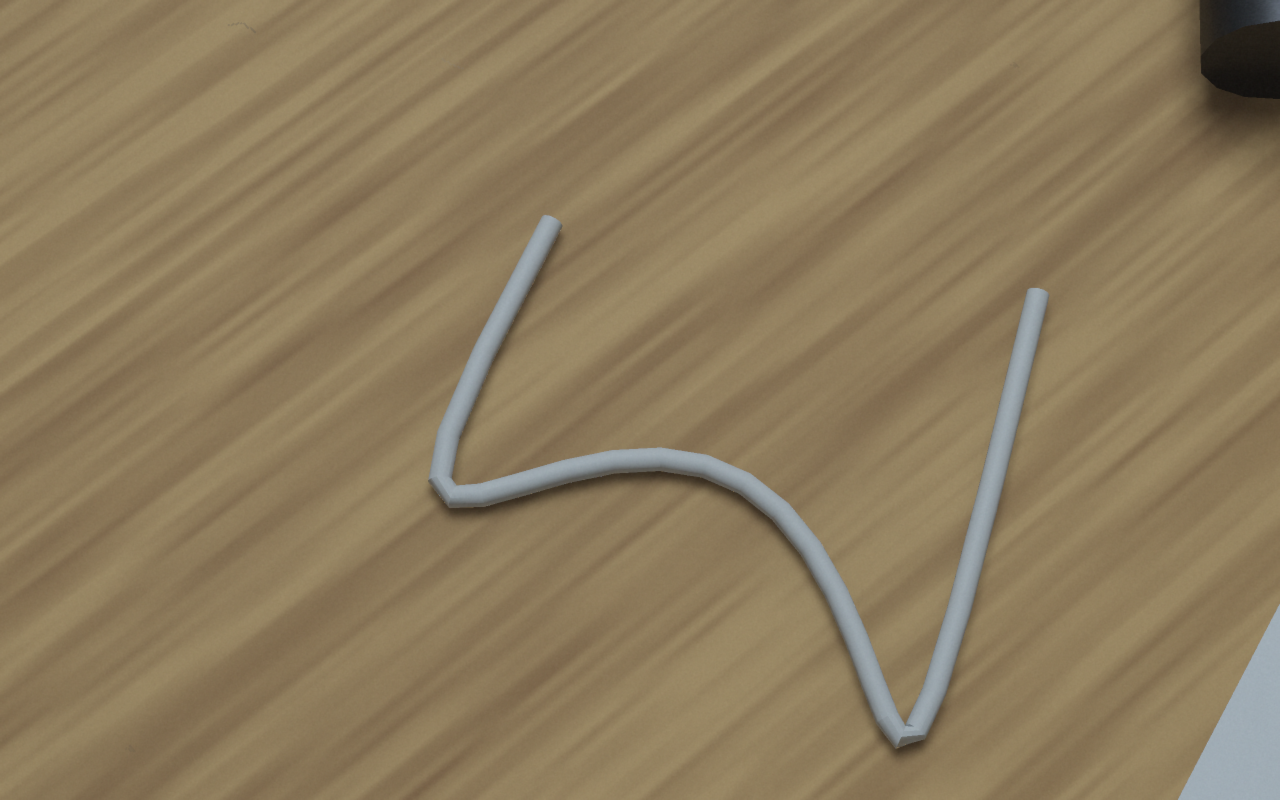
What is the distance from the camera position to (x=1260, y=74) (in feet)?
1.445

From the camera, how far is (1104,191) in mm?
440

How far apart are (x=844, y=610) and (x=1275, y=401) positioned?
84mm

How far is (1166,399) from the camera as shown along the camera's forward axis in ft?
1.397

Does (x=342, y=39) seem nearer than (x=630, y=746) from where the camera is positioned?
No

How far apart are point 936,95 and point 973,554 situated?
0.285ft

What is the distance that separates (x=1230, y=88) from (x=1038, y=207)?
1.64 inches

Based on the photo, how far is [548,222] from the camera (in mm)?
431

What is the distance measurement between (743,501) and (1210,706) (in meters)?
0.082

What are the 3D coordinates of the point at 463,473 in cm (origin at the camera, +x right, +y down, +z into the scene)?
(-2.9, 1.2, 41.8)

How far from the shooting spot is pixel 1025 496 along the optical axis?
16.48 inches

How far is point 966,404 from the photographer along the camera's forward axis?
1.393 feet

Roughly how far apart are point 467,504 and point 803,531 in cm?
5.5

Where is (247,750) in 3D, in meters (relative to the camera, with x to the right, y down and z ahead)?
(-0.062, 0.055, 0.399)

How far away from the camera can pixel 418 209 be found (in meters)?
0.436

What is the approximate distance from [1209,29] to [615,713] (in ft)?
0.510

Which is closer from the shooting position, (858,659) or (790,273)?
(858,659)

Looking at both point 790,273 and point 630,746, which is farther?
point 790,273

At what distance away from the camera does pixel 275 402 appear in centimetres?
42.1

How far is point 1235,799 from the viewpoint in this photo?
1.312 feet

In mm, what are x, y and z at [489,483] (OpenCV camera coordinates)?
(-25, 14, 413)
